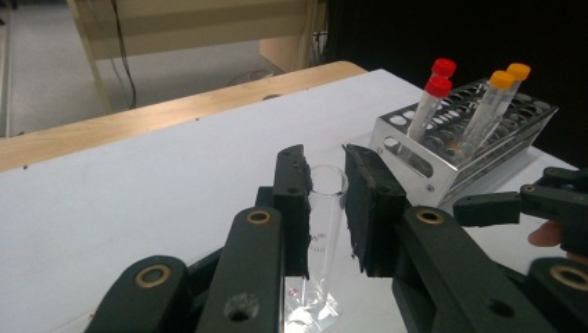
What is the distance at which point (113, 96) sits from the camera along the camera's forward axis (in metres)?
1.54

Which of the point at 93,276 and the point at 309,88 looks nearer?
the point at 93,276

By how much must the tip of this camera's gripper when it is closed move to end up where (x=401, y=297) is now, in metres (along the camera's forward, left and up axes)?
(-0.038, -0.016, -0.026)

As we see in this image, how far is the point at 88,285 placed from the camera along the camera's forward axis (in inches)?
9.38

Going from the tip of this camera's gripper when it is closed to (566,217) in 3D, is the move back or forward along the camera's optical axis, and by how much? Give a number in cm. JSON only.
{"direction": "forward", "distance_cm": 6.6}

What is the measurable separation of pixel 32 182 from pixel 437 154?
1.354 feet

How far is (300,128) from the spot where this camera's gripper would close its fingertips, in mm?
324

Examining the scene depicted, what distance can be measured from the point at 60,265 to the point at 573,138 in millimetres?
1079

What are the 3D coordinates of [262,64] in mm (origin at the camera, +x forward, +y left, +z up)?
(2220, 219, 747)

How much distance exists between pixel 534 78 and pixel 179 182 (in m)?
0.96

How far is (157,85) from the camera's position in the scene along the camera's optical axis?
6.028ft

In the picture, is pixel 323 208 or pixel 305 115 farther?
pixel 305 115

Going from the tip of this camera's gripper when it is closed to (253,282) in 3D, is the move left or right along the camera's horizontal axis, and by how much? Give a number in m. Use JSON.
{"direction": "left", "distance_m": 0.018}

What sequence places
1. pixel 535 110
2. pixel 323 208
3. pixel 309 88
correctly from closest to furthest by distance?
1. pixel 323 208
2. pixel 535 110
3. pixel 309 88

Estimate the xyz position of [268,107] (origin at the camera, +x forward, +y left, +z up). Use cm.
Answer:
(46.3, 3.7, 8.9)

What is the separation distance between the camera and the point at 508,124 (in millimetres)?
344

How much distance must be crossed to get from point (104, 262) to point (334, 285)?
0.647 ft

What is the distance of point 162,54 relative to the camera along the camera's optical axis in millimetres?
2175

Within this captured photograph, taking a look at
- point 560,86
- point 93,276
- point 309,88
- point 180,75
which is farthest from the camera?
point 180,75

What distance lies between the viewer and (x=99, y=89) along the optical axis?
1411 mm

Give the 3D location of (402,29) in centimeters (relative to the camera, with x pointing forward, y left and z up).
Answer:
(114.5, -42.3, 52.0)

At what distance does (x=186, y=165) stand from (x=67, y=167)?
129mm

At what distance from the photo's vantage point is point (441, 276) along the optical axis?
2.09 inches

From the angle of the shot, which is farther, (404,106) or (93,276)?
(404,106)

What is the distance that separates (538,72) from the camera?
805mm

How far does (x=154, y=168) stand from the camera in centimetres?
34.4

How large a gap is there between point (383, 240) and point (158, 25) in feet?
5.04
